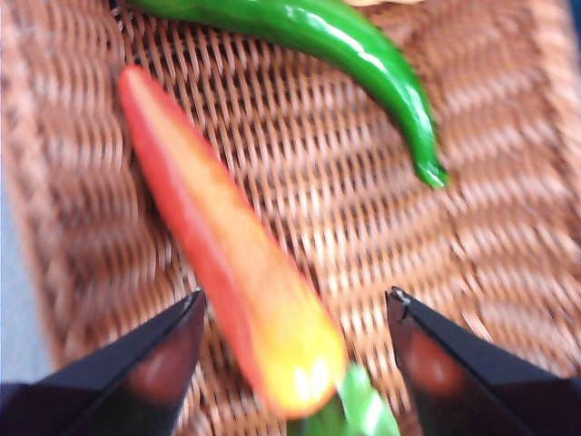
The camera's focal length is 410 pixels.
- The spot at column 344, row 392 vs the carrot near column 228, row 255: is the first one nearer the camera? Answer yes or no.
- yes
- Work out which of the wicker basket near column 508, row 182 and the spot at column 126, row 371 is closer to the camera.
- That's the spot at column 126, row 371.
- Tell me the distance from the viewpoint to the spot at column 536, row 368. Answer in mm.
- Looks like 67 millimetres.
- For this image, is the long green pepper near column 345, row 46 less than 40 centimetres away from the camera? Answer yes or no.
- yes
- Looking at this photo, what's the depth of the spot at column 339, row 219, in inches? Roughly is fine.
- The camera is 8 inches from the spot at column 339, row 219.
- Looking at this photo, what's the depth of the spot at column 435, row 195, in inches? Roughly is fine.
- 8 inches, roughly.
